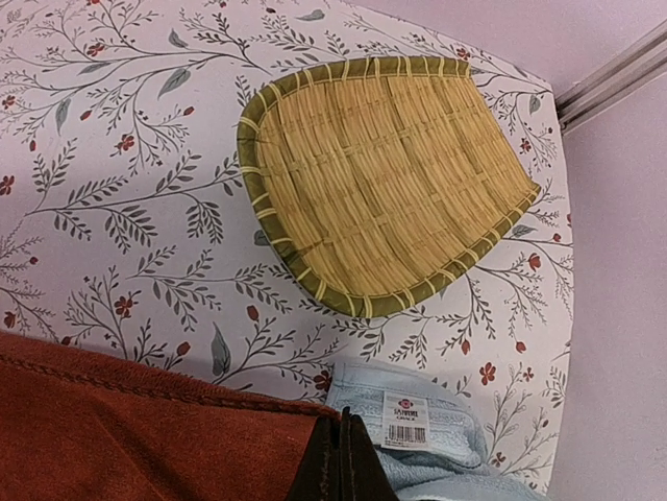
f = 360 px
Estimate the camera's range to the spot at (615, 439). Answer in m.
0.229 m.
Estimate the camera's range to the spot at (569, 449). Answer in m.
0.277 m.
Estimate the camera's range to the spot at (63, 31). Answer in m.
0.213 m.
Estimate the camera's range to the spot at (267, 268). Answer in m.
0.223 m.
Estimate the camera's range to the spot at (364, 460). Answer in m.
0.068 m.
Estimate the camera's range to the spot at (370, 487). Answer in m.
0.059 m.
